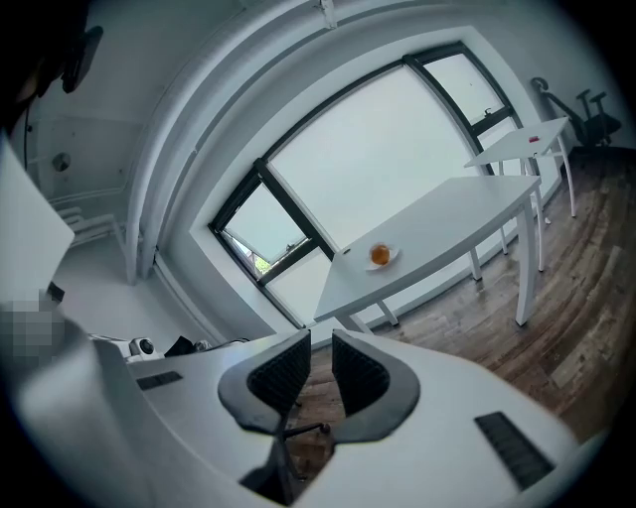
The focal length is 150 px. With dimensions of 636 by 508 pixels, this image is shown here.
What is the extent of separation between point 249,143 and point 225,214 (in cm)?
65.7

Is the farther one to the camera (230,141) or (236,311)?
(236,311)

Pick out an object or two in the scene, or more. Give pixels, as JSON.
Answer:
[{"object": "food", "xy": [381, 255]}]

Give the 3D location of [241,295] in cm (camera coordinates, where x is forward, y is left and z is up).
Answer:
(120.2, 67.0, -36.9)

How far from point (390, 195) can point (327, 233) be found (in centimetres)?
48.6

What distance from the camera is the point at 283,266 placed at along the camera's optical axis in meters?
1.22

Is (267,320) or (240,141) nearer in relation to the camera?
(240,141)

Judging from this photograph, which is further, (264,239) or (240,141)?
(264,239)

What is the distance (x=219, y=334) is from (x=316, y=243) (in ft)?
5.36

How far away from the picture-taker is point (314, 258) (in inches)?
44.66

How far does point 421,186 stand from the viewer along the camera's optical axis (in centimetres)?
74.8

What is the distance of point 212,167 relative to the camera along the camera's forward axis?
2.708 ft

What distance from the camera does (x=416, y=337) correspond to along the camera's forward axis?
72.7cm

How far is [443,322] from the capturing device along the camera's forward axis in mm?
667

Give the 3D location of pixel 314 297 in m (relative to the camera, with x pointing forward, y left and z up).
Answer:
(1.300, 0.038, -0.393)

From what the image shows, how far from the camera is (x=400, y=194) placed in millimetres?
813

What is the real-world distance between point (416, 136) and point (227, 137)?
1.12m

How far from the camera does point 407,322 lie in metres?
0.85
